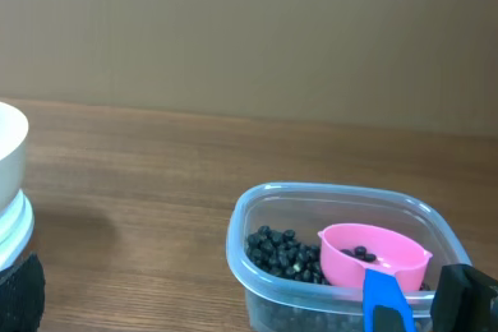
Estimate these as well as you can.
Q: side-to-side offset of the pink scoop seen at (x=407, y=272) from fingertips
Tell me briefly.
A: Looks like 102 mm right.
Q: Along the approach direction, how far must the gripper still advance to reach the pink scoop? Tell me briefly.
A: 129 mm forward.
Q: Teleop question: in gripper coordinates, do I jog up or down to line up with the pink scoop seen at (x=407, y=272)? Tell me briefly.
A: You'd move down.
